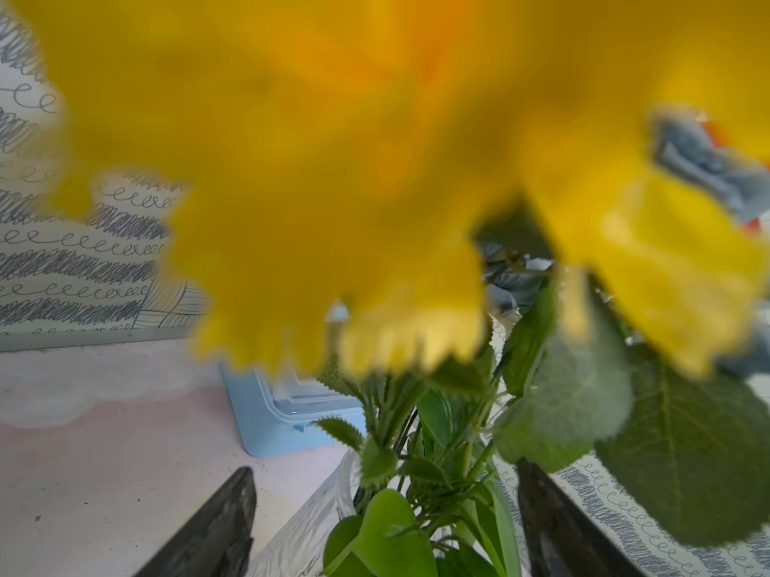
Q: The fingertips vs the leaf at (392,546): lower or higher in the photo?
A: higher
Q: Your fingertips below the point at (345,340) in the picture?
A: yes
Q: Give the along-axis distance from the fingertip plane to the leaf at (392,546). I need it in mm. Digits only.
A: 9
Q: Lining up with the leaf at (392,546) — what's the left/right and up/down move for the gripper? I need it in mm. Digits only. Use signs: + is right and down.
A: [+2, +45]
